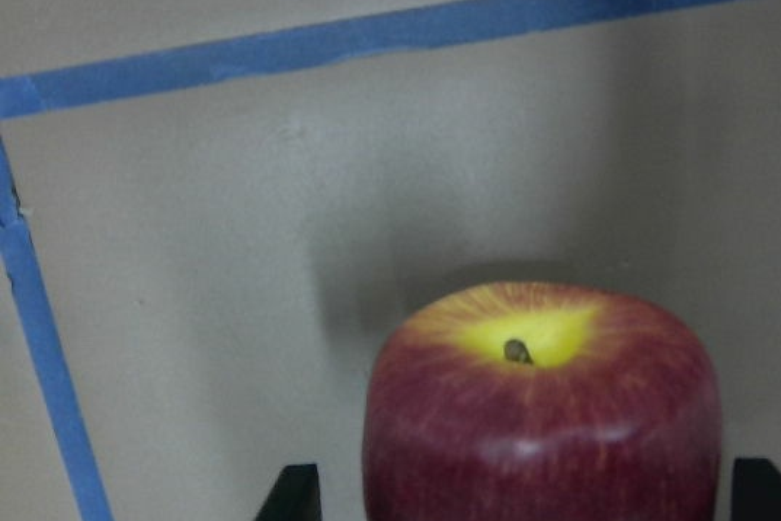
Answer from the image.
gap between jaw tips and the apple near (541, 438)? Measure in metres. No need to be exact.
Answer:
0.05
